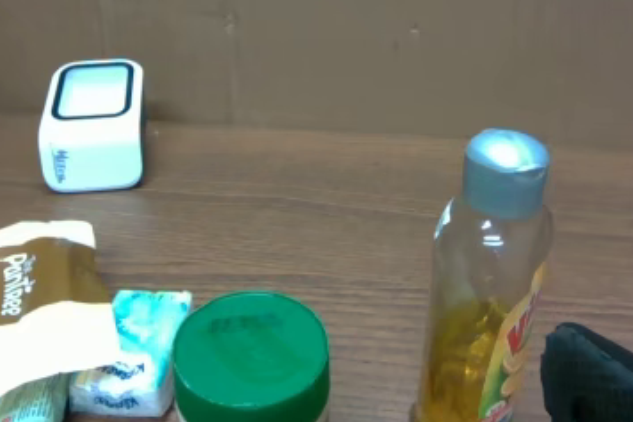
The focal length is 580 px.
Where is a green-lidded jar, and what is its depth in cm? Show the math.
Pixel: (249, 344)
Opposite edges: (175, 376), (328, 376)
Span in the image = 328 − 175 = 153 px
Real span ≈ 5.9 cm
Distance from the camera = focal length × real span ÷ span in the image = 580 × 5.9 ÷ 153 = 22.4 cm
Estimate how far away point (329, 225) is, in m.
0.469
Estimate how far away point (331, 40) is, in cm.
59.5
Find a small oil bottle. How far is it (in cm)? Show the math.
Pixel: (495, 223)
Opposite edges: (431, 290), (535, 304)
Span in the image = √((535 − 431)² + (304 − 290)²) = 105 px
Real span ≈ 4.1 cm
Distance from the camera = focal length × real span ÷ span in the image = 580 × 4.1 ÷ 105 = 22.6 cm
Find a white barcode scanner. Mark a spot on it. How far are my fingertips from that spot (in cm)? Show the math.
Where the fingertips would meet: pixel (265, 350), depth ≈ 9.5 cm
White barcode scanner: pixel (91, 129), depth ≈ 50.8 cm
Forward = object depth − fingertip depth = 50.8 − 9.5 = 41.3 cm
Right of the fingertips ≈ -15.4 cm
Down from the fingertips ≈ -4.3 cm
Distance = √(forward² + right² + down²) = √(41.3² + (-15.4)² + (-4.3)²) = 44.3 cm
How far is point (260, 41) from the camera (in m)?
0.614
